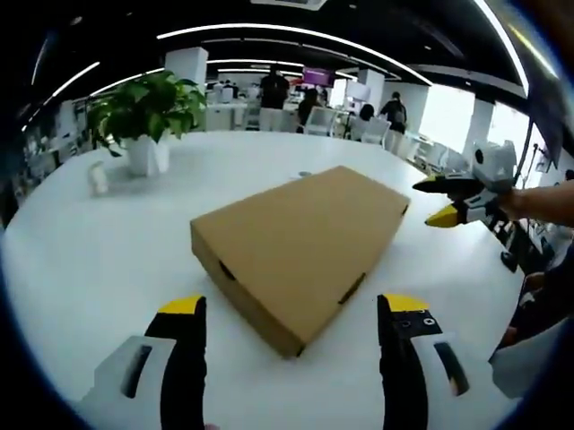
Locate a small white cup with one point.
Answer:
(97,177)

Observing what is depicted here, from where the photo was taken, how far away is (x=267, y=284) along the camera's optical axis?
0.426ft

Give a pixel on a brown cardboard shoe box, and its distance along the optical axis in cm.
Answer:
[300, 246], 16.6 cm

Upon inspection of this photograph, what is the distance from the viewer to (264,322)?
0.13m

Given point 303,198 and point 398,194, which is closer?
point 303,198

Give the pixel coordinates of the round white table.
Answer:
[98,260]

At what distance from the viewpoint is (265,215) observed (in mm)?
195

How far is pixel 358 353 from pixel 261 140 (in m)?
0.83

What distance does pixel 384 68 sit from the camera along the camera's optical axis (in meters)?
4.17

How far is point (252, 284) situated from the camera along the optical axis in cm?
12.8

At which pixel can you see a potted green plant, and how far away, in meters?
(148, 112), 0.306 meters

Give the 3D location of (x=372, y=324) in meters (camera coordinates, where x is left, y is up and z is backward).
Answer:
(-0.098, -0.136, -0.191)

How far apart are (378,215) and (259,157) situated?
1.574 ft

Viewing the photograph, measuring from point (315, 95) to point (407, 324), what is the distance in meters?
3.02

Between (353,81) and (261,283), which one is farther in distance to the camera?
(353,81)

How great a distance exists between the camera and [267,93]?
7.595 feet

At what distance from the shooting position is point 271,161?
1.916 ft

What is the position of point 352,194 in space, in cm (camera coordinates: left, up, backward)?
(-8.5, 2.8, -26.1)

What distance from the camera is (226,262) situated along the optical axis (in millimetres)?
140

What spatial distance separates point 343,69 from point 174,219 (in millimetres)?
7514

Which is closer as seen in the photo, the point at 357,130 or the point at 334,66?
the point at 357,130
